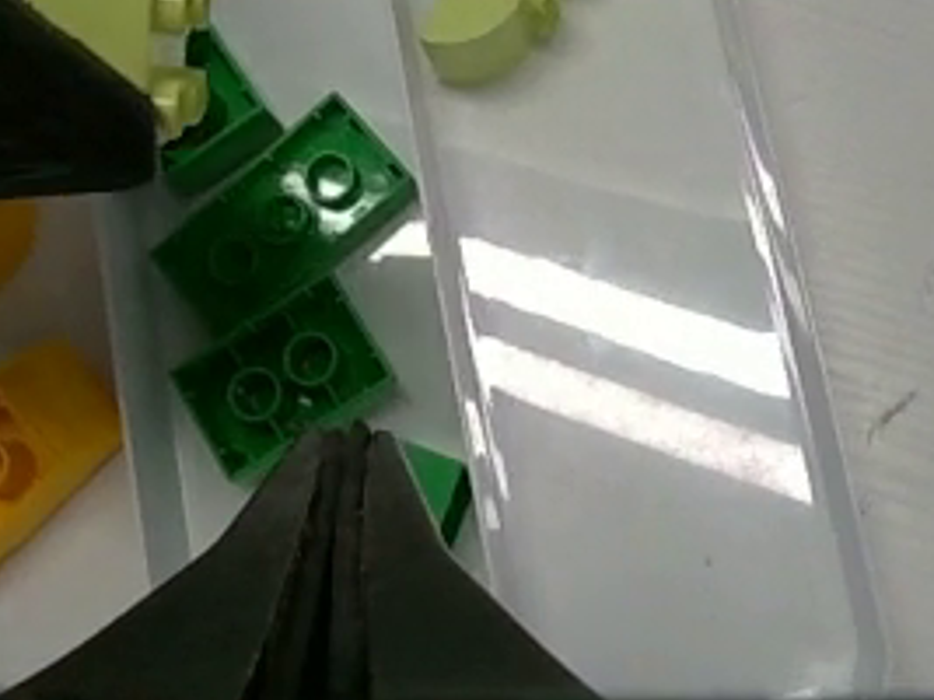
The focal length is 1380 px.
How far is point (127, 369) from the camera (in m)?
0.339
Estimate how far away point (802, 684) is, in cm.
31.7
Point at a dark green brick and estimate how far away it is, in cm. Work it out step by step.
Position in the image: (295, 292)
Edges: (203, 432), (366, 330)
Apparent size = √((366 - 203)² + (432 - 330)²) = 192 px
True size ≈ 4.7 cm
Depth = focal length × true size / apparent size = 1380 × 4.7 / 192 = 33.8 cm
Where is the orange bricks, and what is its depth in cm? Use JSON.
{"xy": [1, 460], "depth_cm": 34.9}
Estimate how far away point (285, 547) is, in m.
0.106
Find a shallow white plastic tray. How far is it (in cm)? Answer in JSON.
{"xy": [638, 463], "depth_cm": 33.2}
